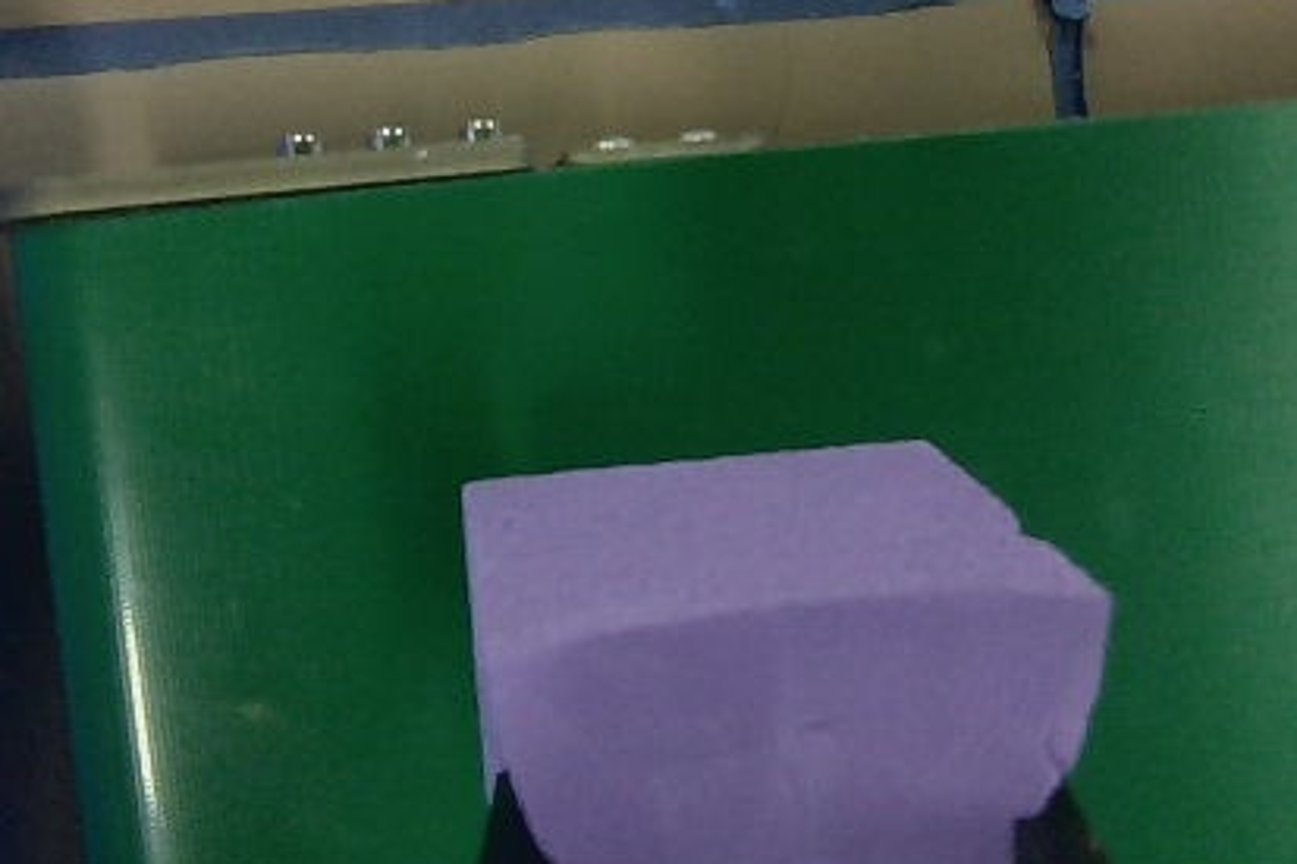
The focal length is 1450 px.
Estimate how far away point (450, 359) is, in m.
0.224
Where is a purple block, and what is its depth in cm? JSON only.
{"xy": [789, 686], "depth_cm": 13.6}
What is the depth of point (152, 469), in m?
0.215
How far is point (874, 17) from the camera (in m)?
0.317
